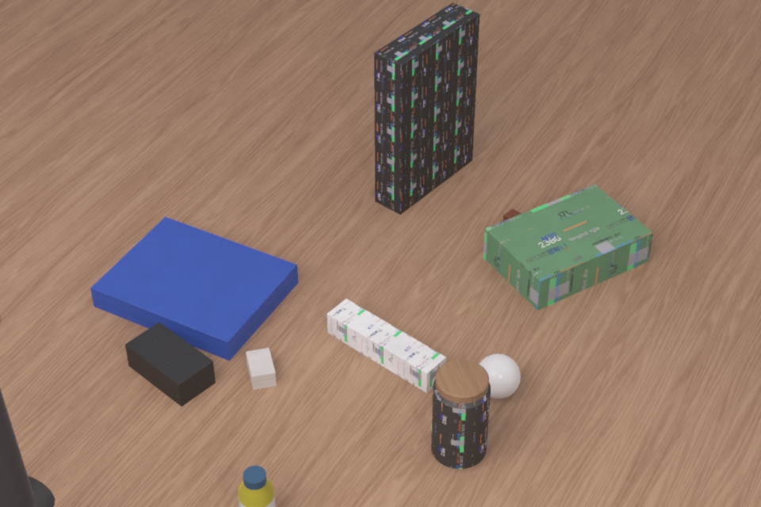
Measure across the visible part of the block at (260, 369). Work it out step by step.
True span ≈ 6.0 cm
Endpoints: (257, 349), (264, 387)
Span in the image = √((264 - 257)² + (387 - 349)²) = 39 px
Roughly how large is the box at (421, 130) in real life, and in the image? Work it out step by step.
True span ≈ 31.5 cm
Endpoints: (418, 200), (427, 19)
Span in the image = √((427 - 418)² + (200 - 19)²) = 181 px
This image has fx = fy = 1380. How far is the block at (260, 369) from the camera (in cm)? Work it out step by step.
Depth = focal length · true span / span in the image = 1380 · 6.0 / 39 = 212.3 cm
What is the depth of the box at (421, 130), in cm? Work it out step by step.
Depth = focal length · true span / span in the image = 1380 · 31.5 / 181 = 240.2 cm
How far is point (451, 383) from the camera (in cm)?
182.0
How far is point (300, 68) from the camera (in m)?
2.67
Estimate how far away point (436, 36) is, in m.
2.19
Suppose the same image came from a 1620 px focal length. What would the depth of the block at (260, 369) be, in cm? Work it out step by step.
Depth = focal length · true span / span in the image = 1620 · 6.0 / 39 = 249.2 cm
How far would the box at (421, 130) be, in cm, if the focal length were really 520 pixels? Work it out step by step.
Depth = focal length · true span / span in the image = 520 · 31.5 / 181 = 90.5 cm
